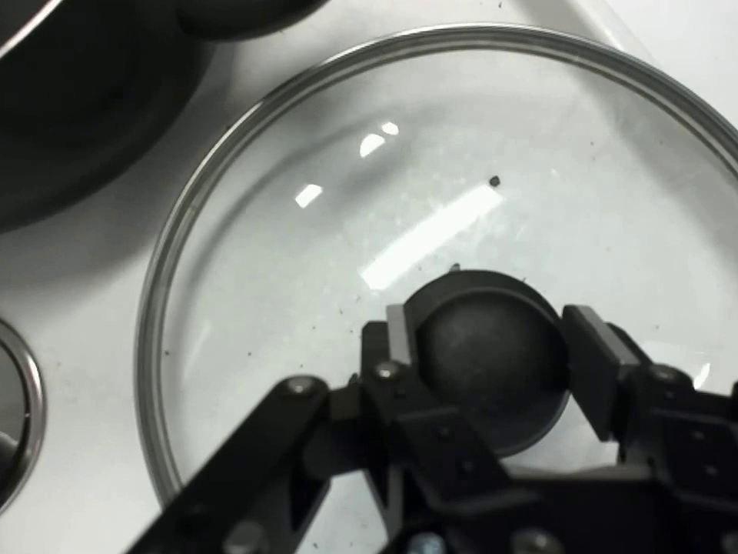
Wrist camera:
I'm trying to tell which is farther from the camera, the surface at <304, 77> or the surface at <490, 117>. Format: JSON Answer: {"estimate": "surface at <490, 117>"}
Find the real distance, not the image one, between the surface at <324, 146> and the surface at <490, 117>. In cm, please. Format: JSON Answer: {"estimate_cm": 7.6}
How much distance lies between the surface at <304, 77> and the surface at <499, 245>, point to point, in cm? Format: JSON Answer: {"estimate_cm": 10.7}
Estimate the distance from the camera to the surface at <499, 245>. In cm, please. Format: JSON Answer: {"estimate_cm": 24.4}
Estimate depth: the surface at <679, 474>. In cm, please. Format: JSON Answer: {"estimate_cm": 8.8}
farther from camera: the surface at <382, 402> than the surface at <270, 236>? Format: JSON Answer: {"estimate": false}
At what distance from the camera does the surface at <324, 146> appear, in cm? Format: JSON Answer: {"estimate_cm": 25.8}
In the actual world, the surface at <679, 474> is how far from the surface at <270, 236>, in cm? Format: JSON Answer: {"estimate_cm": 19.4}
